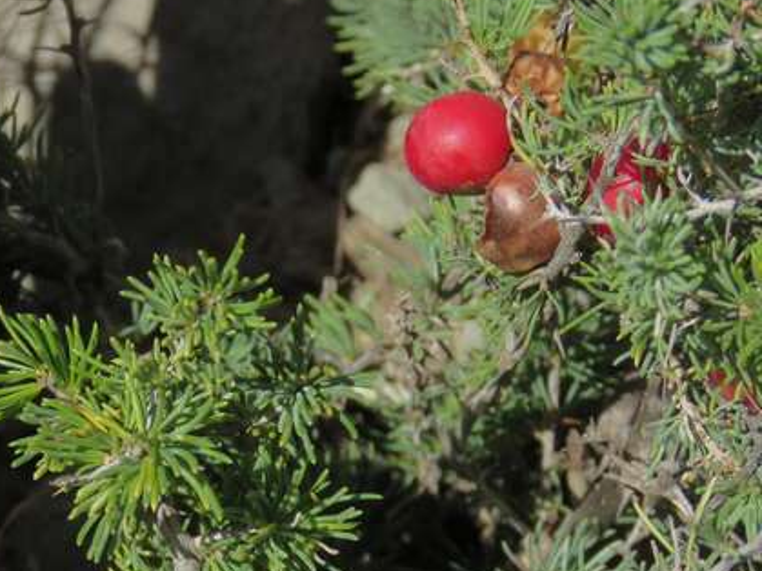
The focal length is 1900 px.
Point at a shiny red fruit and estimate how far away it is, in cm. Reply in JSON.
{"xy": [457, 142], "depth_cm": 17.1}
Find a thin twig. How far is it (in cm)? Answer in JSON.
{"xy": [577, 228], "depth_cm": 16.7}
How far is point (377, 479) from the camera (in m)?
0.222
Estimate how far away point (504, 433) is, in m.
0.216
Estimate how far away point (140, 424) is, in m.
0.157
